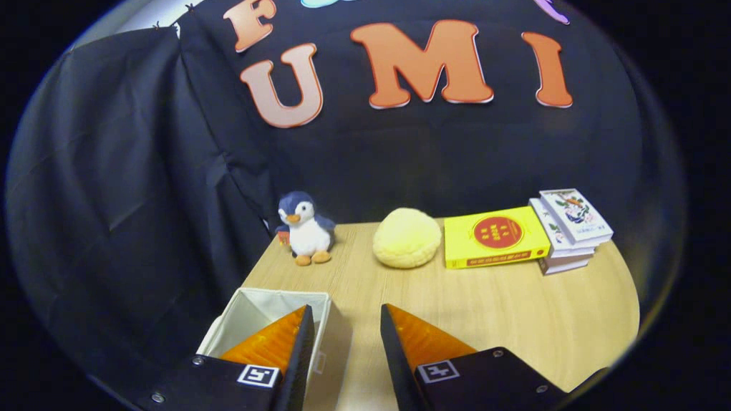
the wooden table at pixel (524, 318) vs the spot at (341, 172) nearer: wooden table at pixel (524, 318)
viewer distance to the spot at (307, 123) (cm): 72.3
measured depth of the spot at (447, 331) (cm): 37.8
the spot at (219, 215) or the spot at (318, 109) in front: spot at (318, 109)
